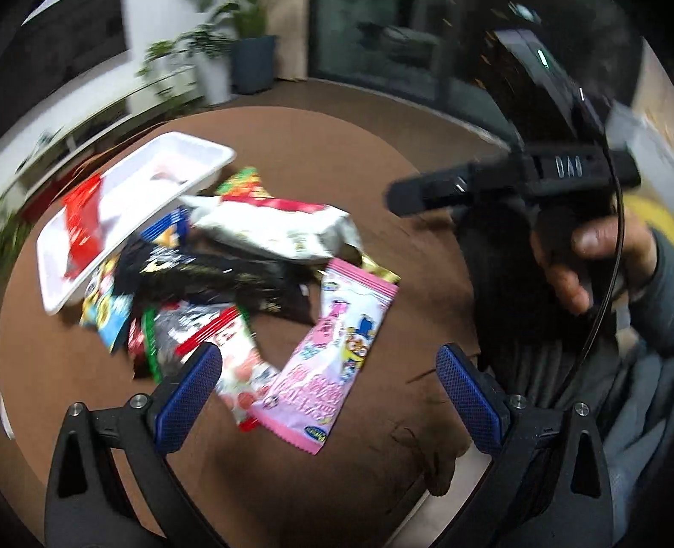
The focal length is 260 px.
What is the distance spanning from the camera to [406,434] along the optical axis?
6.25 inches

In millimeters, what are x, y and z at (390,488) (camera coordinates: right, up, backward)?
(38, -148, -135)

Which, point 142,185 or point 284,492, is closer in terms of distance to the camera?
point 284,492

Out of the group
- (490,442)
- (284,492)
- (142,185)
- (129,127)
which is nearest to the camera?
(490,442)

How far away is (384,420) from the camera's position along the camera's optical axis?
165 mm

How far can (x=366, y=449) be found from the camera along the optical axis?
15.2 cm

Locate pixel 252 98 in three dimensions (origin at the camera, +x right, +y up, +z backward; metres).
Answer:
(-0.706, 1.471, -1.792)

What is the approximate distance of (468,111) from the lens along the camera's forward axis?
71.21 inches

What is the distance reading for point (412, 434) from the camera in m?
0.159

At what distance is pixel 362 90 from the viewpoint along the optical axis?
81.07 inches

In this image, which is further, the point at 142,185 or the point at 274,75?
the point at 274,75

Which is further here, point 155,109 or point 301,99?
point 301,99

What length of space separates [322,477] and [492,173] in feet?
0.695

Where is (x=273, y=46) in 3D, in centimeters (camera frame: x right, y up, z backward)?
(-53.2, 197.0, -160.4)

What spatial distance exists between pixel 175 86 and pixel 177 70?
0.440ft

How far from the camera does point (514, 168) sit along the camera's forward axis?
10.7 centimetres

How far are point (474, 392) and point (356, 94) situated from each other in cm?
249.0

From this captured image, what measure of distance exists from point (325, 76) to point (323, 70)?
88mm

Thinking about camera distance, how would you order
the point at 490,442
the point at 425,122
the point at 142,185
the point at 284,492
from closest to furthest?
1. the point at 490,442
2. the point at 284,492
3. the point at 142,185
4. the point at 425,122

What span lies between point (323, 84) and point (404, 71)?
0.807 meters

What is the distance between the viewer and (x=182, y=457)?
0.127m

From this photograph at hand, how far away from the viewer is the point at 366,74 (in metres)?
2.120

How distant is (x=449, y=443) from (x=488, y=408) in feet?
0.416
